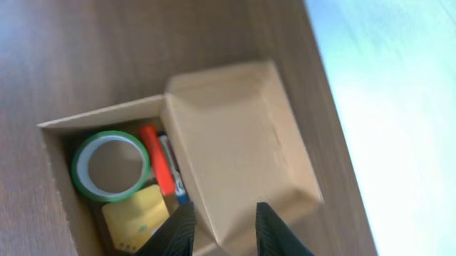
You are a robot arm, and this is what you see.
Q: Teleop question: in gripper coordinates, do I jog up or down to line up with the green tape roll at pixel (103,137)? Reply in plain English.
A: You'd move down.
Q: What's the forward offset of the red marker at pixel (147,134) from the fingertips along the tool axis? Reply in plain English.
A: Approximately 224 millimeters.
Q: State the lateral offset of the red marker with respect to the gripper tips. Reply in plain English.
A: I'd say 113 millimeters to the left.
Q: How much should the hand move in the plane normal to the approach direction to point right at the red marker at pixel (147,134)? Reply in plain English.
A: It's 113 millimeters to the left and 75 millimeters down in the gripper's frame.
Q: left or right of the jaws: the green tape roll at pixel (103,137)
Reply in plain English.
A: The green tape roll? left.
